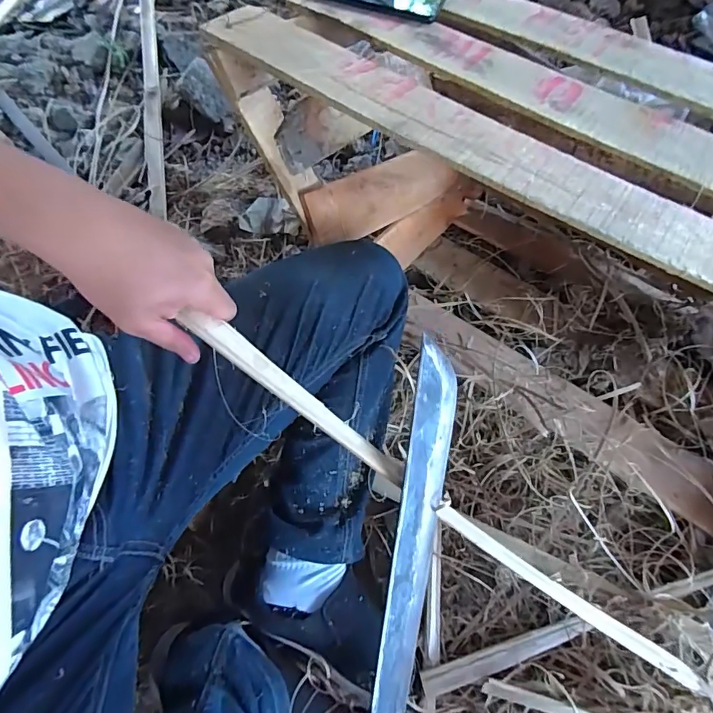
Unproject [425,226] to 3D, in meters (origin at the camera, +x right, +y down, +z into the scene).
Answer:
(0.110, -0.203, 0.696)

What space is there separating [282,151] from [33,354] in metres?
0.34

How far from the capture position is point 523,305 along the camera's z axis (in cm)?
66.2

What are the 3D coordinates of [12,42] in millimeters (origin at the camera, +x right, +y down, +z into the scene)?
(-653, -605, 901)

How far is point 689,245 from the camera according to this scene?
340 mm

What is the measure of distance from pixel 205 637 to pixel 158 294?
0.40 meters

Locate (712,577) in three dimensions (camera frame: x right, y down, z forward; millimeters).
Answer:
(420, 257, 523)

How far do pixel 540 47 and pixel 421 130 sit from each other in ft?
0.71

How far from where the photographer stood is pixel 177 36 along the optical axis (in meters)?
0.89

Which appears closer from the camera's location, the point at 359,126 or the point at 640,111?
the point at 640,111

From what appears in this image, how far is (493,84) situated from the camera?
448 mm

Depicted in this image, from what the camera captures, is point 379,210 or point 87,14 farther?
point 87,14

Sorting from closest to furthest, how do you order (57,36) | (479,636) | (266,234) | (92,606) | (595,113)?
1. (92,606)
2. (595,113)
3. (479,636)
4. (266,234)
5. (57,36)

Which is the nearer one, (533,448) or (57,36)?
(533,448)

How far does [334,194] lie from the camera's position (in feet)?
1.91

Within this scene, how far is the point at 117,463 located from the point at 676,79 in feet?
2.12

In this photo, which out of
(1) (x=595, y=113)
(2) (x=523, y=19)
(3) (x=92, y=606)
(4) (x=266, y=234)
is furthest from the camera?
(4) (x=266, y=234)

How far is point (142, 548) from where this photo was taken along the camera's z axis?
403 mm

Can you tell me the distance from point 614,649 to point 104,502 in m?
0.57

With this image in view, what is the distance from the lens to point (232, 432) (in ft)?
1.53

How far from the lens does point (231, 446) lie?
469 mm

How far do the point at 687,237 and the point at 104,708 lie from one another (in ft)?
1.90

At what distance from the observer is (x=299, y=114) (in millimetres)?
544
